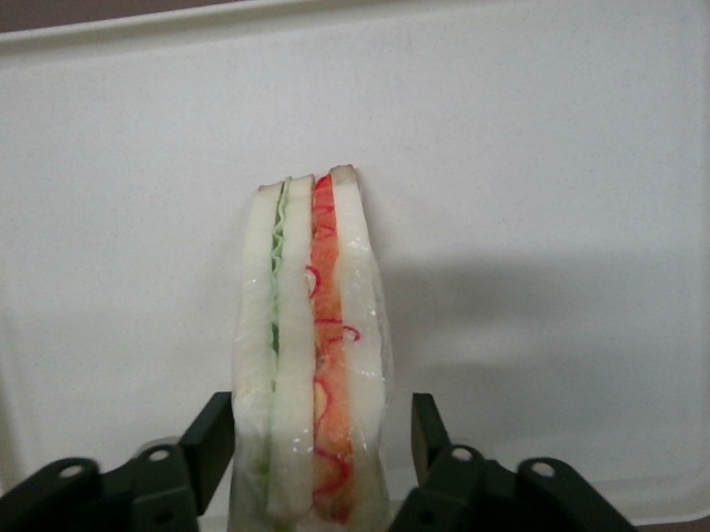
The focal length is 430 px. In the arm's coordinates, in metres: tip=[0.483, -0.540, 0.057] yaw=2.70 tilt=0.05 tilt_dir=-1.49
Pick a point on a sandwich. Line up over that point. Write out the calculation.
Sandwich: at (315, 345)
Going straight down, the gripper lands at: (326, 409)
Gap right in the image: about -0.002 m
Gap up in the image: about 0.029 m
Image right, in the arm's axes = (cos(yaw), sin(yaw)) = (cos(2.70), sin(2.70)) = (-0.904, 0.427)
Image up, in the arm's axes = (-sin(yaw), cos(yaw)) = (-0.427, -0.904)
Move = gap right * image right + gap up * image up = -0.002 * (-0.904, 0.427) + 0.029 * (-0.427, -0.904) = (-0.011, -0.027) m
Target = tip + move = (0.483, -0.540) + (-0.011, -0.027) = (0.472, -0.567) m
Distance to move = sqrt((-0.011)^2 + (-0.027)^2) = 0.029 m
Lined up before moving (within 0.02 m)? 0.029 >= 0.02, so no
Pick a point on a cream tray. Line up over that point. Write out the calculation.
Cream tray: at (555, 167)
Going straight down, the gripper lands at: (326, 409)
Gap right in the image: about 0.106 m
Gap up in the image: about 0.094 m
Image right, in the arm's axes = (cos(yaw), sin(yaw)) = (cos(2.70), sin(2.70)) = (-0.904, 0.427)
Image up, in the arm's axes = (-sin(yaw), cos(yaw)) = (-0.427, -0.904)
Move = gap right * image right + gap up * image up = 0.106 * (-0.904, 0.427) + 0.094 * (-0.427, -0.904) = (-0.136, -0.040) m
Target = tip + move = (0.483, -0.540) + (-0.136, -0.040) = (0.347, -0.580) m
Distance to move = sqrt((-0.136)^2 + (-0.040)^2) = 0.142 m
Lined up before moving (within 0.02 m)? 0.142 >= 0.02, so no
